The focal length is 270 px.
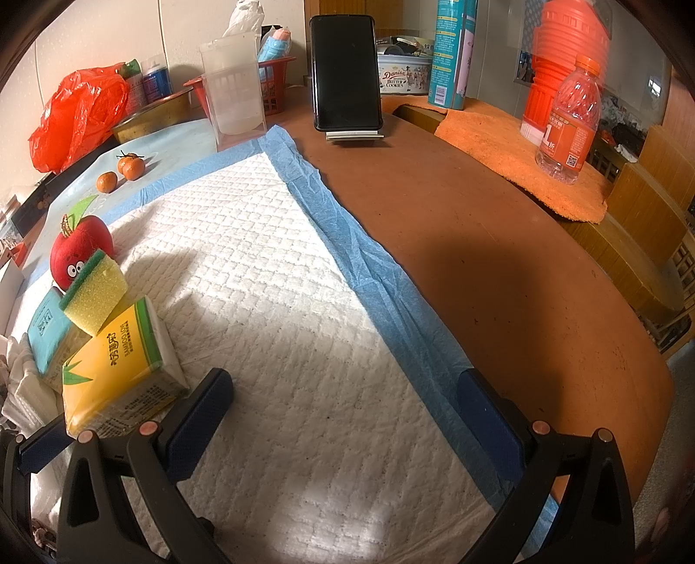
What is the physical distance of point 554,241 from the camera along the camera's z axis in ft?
0.543

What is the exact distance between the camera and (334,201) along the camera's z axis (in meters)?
0.179

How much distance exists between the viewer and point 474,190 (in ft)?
0.659

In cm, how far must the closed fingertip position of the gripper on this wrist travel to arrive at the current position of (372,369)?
1.8

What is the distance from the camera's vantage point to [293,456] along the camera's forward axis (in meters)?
0.092

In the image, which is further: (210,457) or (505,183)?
(505,183)

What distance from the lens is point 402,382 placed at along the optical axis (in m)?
0.111

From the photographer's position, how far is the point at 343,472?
0.292 feet

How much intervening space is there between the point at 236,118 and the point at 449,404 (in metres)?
0.367

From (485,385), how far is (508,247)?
0.378 ft

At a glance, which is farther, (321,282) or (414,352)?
(321,282)

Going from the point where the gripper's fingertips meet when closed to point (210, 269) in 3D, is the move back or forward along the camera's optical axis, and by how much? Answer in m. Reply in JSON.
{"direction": "forward", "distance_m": 0.020}

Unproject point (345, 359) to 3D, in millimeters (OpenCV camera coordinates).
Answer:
(0, 30, 117)

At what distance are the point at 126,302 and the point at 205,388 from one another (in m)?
0.105

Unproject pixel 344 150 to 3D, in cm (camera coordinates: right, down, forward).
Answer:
(-0.1, -14.3, 24.3)

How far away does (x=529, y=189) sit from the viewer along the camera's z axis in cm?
21.3

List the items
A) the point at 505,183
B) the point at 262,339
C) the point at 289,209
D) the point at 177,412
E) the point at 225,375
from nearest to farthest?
the point at 177,412 < the point at 225,375 < the point at 262,339 < the point at 289,209 < the point at 505,183

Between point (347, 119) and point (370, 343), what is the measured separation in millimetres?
240

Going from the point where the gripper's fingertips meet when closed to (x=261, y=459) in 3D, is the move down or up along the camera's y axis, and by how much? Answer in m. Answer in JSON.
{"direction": "down", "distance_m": 0.032}

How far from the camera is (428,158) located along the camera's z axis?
0.768ft

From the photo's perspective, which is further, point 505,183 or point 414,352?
point 505,183

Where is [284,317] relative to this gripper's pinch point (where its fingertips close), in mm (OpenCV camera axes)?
(-31, -24, 0)

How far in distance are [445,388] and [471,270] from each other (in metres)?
0.076

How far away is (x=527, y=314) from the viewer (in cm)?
12.9

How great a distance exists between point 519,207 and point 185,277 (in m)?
0.263

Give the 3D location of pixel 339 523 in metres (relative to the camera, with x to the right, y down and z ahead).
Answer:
(-0.002, 0.090, 0.076)

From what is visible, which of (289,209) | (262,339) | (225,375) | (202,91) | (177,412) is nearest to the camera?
(177,412)
